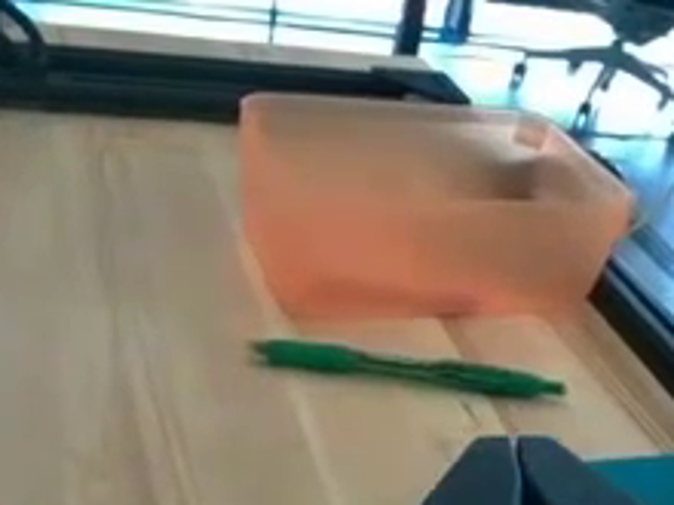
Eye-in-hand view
> So how far is pixel 473,4 from the orange bin at pixel 427,209 (meters)? Round it. Digits only.
3.41
> Guess how far the orange bin at pixel 427,209 is from the lens. Use meters. Round it. Digits only.
0.46
> How far is it from pixel 59,111 over to pixel 117,344 (meters)? Round it. Digits only.
0.26
> i need the depth for pixel 663,209
Use meters. Round it. Digits only.
3.00
